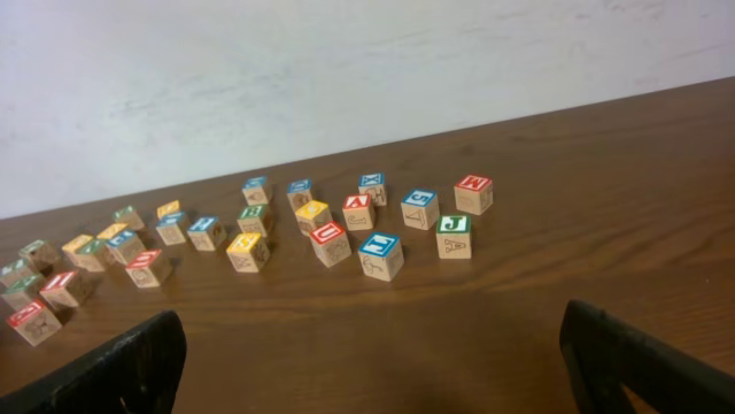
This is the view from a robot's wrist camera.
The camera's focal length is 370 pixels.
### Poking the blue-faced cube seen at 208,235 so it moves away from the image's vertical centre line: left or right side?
right

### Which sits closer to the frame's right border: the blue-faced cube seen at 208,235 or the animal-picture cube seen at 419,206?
the animal-picture cube

